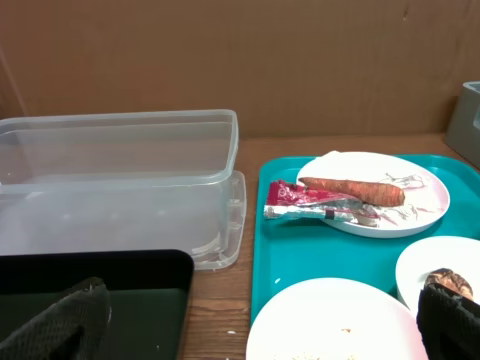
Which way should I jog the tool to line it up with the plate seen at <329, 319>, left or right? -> Right
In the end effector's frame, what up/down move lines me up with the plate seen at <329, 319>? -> Down 0.123 metres
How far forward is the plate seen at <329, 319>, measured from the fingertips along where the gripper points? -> 0.098 metres
